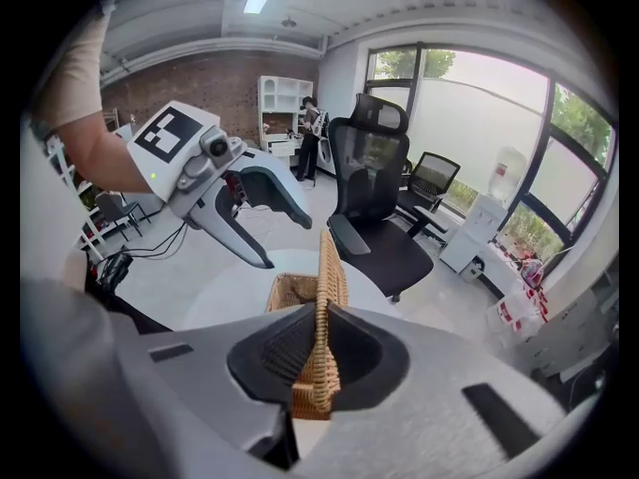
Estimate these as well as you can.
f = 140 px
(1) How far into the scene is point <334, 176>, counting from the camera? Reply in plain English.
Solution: The scene depth at point <334, 176> is 305.6 centimetres.
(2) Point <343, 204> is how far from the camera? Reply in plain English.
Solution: From the lens, point <343, 204> is about 76.0 centimetres away.
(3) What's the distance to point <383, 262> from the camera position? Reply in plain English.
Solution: The range from the camera to point <383, 262> is 66.3 centimetres.
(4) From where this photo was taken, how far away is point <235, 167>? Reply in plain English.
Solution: From where the picture was taken, point <235, 167> is about 13.8 centimetres away.
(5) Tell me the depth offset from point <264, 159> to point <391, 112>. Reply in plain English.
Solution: The depth of point <391, 112> minus the depth of point <264, 159> comes out to 39.8 centimetres.
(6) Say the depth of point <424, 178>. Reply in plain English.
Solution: The range from the camera to point <424, 178> is 140.0 centimetres.
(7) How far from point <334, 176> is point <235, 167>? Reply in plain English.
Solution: The distance from point <235, 167> to point <334, 176> is 320.0 centimetres.
